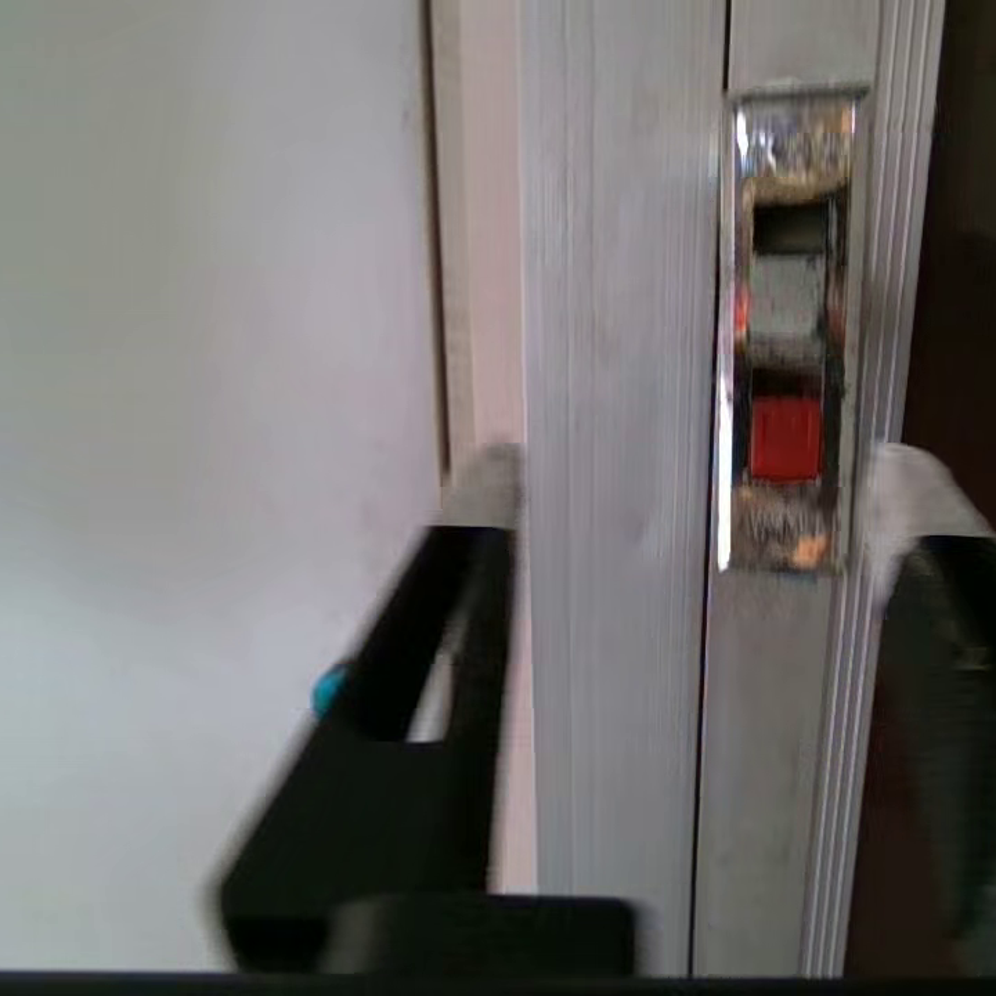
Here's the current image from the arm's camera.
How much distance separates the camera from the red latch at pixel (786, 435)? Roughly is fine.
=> 14 cm
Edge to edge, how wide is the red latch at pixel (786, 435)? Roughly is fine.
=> 1 cm
